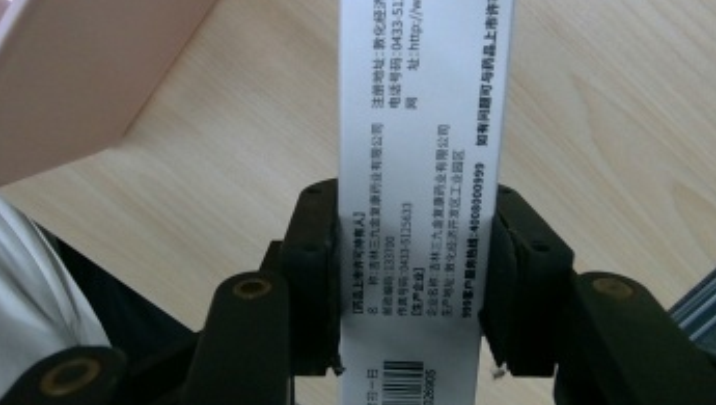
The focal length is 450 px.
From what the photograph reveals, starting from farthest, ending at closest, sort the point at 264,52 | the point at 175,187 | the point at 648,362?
the point at 175,187 → the point at 264,52 → the point at 648,362

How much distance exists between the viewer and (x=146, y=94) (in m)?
0.23

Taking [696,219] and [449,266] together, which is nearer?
[449,266]

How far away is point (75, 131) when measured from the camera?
192 mm

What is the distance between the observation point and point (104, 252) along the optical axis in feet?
0.90

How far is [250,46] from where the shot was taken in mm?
235

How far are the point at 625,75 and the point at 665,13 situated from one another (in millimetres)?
35

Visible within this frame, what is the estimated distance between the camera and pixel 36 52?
128 mm

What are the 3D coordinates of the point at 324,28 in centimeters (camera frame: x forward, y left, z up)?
(23.1, 1.7, 9.0)

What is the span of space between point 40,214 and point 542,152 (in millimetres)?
291

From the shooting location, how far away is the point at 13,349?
30.1 centimetres

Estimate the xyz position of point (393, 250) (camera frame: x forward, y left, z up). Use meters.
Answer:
(0.071, -0.006, -0.007)

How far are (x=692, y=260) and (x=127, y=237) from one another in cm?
33.2

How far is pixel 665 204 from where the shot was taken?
25.1cm

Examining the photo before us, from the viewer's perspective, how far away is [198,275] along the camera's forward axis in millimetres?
276

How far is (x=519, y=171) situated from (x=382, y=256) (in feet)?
0.65

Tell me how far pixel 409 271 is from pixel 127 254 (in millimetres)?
249

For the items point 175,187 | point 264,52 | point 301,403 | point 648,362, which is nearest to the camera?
point 648,362

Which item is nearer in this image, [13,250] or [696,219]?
[696,219]

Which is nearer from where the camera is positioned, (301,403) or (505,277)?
(505,277)

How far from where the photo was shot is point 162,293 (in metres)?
0.28

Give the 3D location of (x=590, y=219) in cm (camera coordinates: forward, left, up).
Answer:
(25.4, -13.2, -0.9)

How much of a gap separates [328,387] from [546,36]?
242 millimetres
